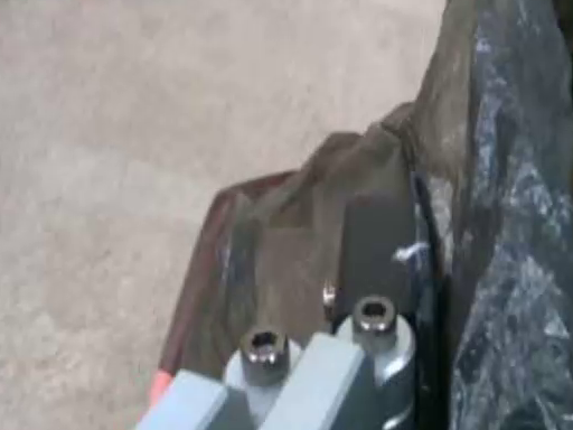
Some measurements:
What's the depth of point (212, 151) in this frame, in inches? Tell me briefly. Depth: 23.0 inches.
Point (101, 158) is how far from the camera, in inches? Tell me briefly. Somewhere near 21.9 inches.
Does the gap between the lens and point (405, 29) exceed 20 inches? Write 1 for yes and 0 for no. 1
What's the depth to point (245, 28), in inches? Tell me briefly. About 27.8 inches.
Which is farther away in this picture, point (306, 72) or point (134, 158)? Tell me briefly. Point (306, 72) is deeper.
